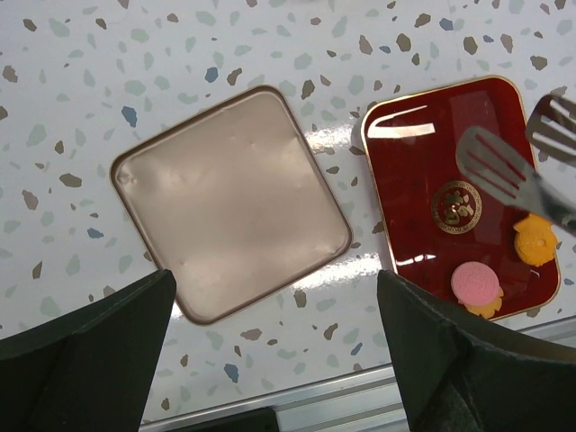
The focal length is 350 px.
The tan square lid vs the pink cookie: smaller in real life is the pink cookie.
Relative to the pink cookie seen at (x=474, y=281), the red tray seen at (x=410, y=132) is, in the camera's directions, 62 millimeters to the left, 150 millimeters up and 7 millimeters forward.
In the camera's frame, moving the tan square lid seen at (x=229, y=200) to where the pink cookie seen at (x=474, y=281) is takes 245 millimeters to the right, 81 millimeters down and 3 millimeters forward.
